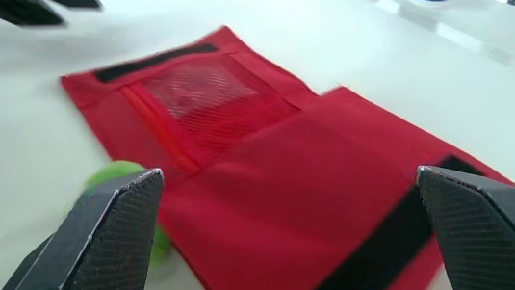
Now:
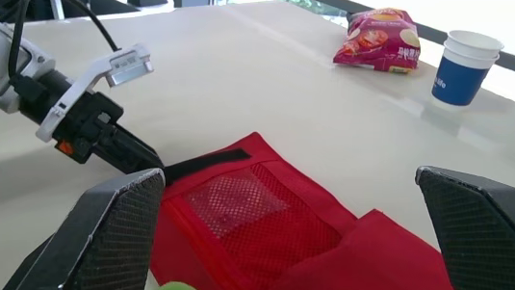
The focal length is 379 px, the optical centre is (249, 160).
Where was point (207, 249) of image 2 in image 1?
[166, 129]
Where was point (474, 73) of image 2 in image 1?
out of view
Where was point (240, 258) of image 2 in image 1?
[200, 136]
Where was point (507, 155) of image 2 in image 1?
[483, 47]
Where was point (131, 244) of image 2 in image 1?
on the gripper
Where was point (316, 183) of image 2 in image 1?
[283, 69]
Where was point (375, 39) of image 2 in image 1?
out of view
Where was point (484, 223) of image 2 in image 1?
on the gripper
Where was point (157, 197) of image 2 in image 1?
on the gripper
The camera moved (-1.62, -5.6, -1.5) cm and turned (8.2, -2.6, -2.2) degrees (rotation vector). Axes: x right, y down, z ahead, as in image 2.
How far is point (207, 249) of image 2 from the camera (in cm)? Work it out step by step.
In image 1: (166, 129)
Lens distortion: small
With the camera's turn undone = (166, 129) rotated by (-8.2, 2.6, 2.2) degrees = (184, 181)
Shift in y = 181 - 249 = -68 px
Pixels from centre = 181 - 160 = 21 px
Depth = (focal length * move down - pixels from centre * move ahead) / shift = (379 * (-5.6) - 21 * (-1.5)) / (-68) = (-2122.4 - (-31.5)) / (-68) = -2090.9 / (-68) = 30.7 cm
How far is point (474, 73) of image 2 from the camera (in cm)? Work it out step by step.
In image 1: out of view, so can't triangulate
Estimated depth: about 52.2 cm
